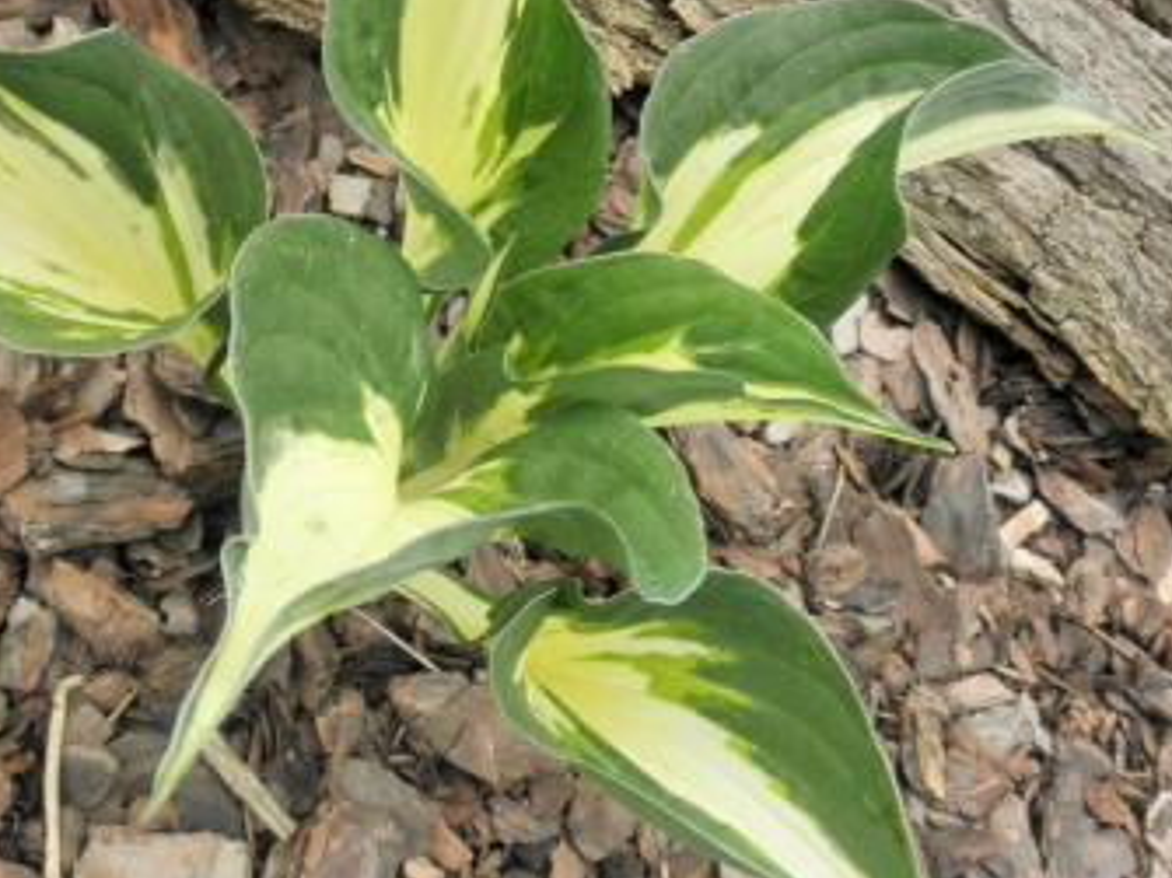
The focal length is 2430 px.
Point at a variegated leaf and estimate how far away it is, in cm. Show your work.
Location: (355, 456)
Edge pixels: (250, 442), (697, 512)
Size in pixels = √((697 − 250)² + (512 − 442)²) = 452 px
True size ≈ 9.4 cm
Distance from the camera = focal length × true size ÷ size in pixels = 2430 × 9.4 ÷ 452 = 50.5 cm
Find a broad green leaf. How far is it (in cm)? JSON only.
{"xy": [474, 19], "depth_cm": 59.0}
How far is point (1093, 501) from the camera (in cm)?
76.5
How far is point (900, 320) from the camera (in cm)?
77.6
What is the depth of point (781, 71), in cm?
60.8
